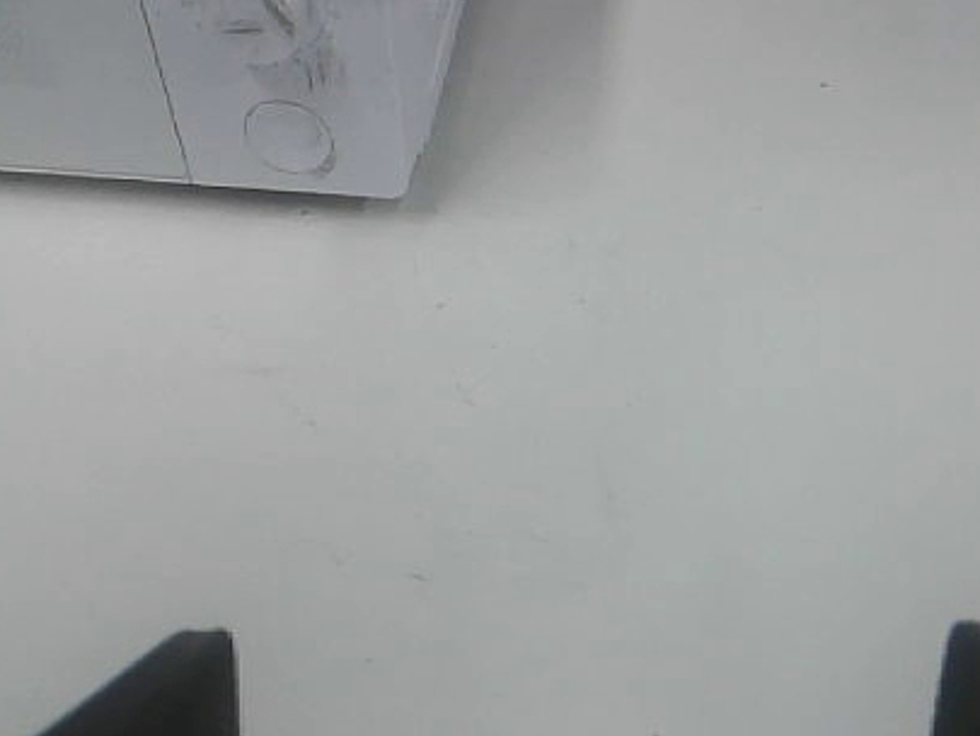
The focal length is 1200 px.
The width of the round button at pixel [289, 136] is 35 mm.
